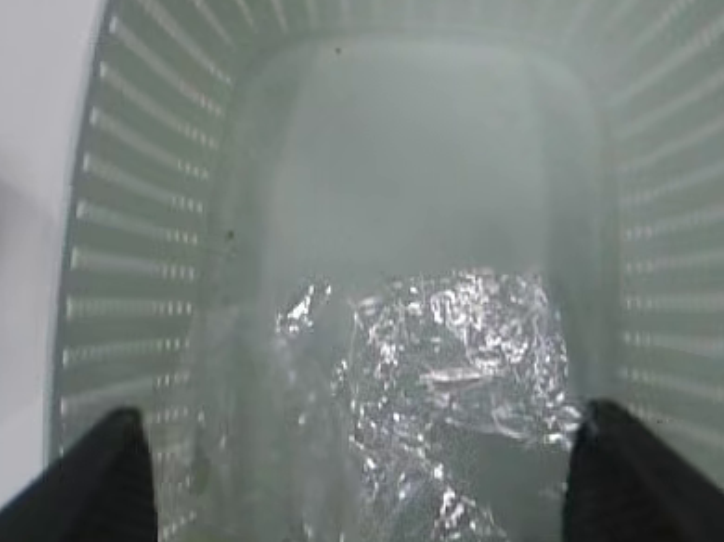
Query: Point to a crumpled plastic sheet, then give the depth in meters.
Result: (426,388), 0.282 m
